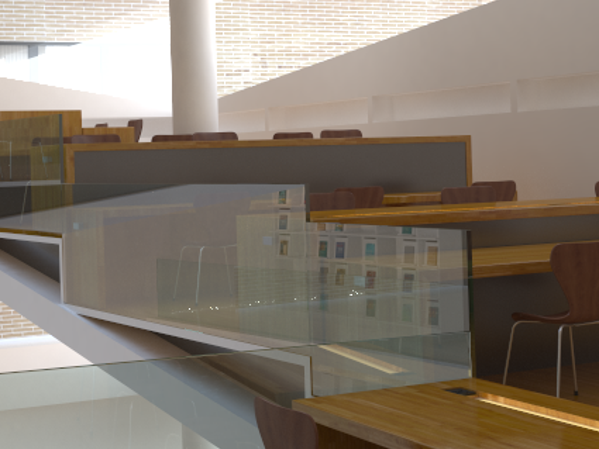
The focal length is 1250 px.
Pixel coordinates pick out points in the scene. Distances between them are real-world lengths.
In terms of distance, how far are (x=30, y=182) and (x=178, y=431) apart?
4507mm

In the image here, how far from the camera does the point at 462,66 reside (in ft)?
35.4

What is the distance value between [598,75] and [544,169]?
845mm

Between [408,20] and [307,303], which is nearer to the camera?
[307,303]

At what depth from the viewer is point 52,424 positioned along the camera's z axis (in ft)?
13.3

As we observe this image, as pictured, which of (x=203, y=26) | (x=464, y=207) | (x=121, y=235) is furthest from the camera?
(x=203, y=26)

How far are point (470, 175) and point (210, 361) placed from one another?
5508 mm

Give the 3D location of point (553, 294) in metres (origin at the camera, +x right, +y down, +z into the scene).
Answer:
(1.24, 0.34, 6.22)

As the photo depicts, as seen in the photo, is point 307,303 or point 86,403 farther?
point 307,303

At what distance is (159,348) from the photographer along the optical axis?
7175mm

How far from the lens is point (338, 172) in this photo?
8.96 metres

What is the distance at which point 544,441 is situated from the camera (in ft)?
12.0

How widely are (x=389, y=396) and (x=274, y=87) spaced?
384 inches

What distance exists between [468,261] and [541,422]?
937mm

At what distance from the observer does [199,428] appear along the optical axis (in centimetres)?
428

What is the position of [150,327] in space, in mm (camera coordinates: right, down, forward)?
(-831, 570, 6962)

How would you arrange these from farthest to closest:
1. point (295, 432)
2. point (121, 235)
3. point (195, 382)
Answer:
1. point (121, 235)
2. point (195, 382)
3. point (295, 432)

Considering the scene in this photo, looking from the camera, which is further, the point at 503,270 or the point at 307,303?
the point at 307,303

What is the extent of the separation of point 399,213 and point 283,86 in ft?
25.6

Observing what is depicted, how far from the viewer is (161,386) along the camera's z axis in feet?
13.8

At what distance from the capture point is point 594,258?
5.07 meters

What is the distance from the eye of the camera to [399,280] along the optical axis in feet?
16.6

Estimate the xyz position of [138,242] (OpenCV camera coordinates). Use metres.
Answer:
(-0.91, 0.10, 7.04)
